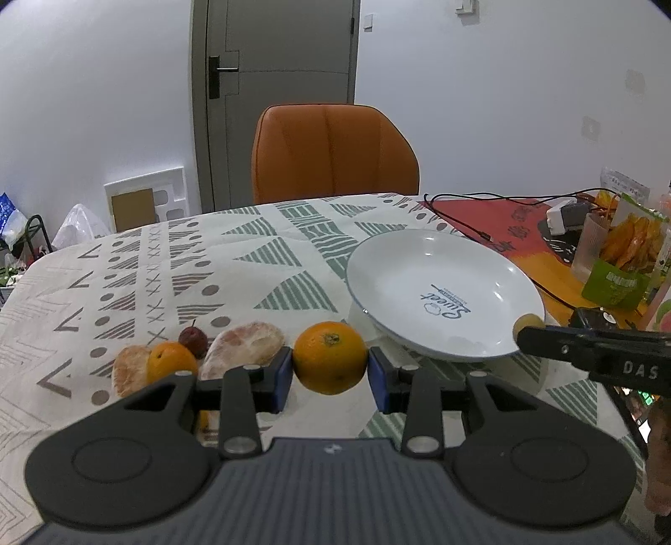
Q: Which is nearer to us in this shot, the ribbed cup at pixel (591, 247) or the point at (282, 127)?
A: the ribbed cup at pixel (591, 247)
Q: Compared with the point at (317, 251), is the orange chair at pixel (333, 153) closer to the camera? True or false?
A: false
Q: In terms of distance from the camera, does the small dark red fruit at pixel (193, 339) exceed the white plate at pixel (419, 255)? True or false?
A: false
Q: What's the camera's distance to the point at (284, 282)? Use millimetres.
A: 320 millimetres
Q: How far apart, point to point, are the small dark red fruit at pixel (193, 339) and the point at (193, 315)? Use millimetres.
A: 49 millimetres
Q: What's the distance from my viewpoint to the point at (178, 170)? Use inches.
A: 55.3 inches
